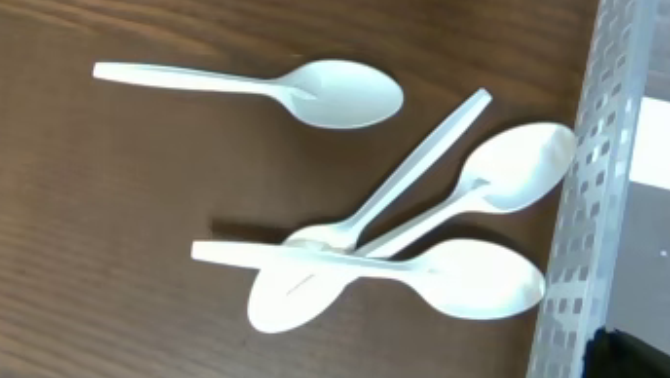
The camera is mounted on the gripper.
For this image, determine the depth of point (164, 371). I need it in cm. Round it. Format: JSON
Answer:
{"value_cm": 31}
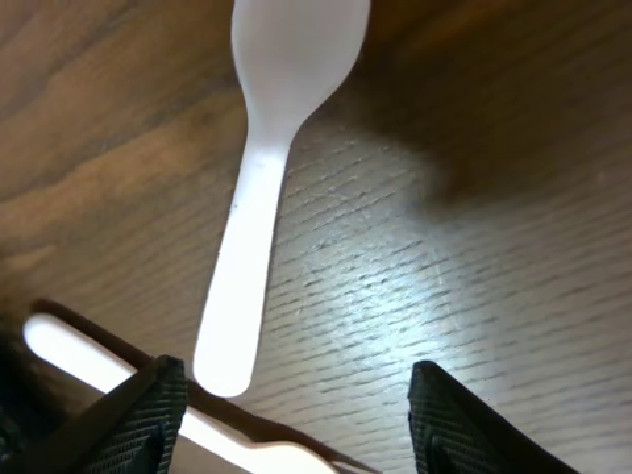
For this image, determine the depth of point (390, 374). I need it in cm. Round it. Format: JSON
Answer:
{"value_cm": 15}
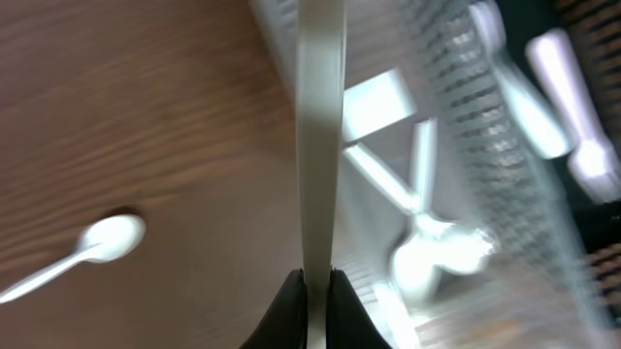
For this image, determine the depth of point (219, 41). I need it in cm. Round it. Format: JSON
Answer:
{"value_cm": 29}
